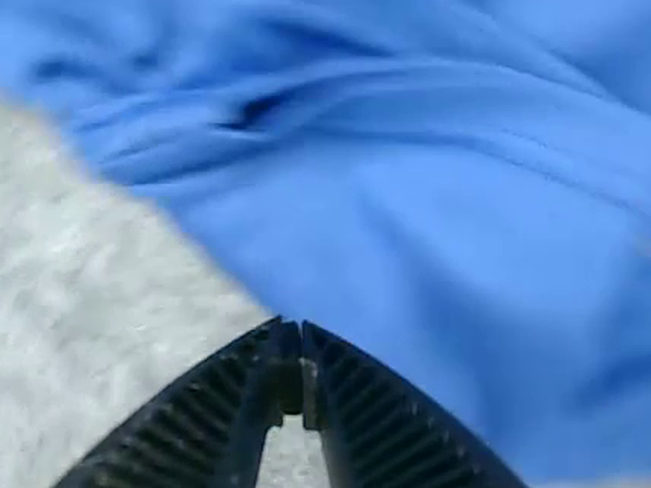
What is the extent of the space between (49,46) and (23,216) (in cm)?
4.6

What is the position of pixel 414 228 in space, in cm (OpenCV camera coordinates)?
(2.2, -0.4, 16.6)

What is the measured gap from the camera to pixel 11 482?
224 mm

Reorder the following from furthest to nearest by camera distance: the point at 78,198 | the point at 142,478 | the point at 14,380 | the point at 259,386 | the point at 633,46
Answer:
the point at 14,380
the point at 78,198
the point at 633,46
the point at 259,386
the point at 142,478

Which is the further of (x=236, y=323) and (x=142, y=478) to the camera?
(x=236, y=323)

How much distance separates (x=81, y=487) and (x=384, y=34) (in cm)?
10.9

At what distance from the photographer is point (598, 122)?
0.515 feet

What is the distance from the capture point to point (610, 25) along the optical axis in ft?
0.483

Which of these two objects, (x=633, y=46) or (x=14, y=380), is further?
(x=14, y=380)

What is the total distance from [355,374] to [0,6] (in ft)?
0.376

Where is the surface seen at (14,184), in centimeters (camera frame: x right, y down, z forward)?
(-7.8, -1.5, 17.6)

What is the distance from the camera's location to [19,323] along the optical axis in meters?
0.195

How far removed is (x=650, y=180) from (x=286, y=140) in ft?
0.285

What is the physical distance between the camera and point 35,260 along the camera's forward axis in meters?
0.185

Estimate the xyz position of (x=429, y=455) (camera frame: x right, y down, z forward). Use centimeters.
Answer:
(1.5, 3.0, 9.6)

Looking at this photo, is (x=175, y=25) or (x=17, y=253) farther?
(x=17, y=253)

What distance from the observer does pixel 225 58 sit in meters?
0.156

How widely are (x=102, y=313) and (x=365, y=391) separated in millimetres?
105

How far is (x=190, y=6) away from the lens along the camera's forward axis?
15.3 centimetres

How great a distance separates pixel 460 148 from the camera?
0.537 ft

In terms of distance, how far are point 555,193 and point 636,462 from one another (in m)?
0.091

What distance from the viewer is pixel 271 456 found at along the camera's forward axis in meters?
0.221

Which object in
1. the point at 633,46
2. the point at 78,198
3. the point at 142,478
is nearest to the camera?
the point at 142,478
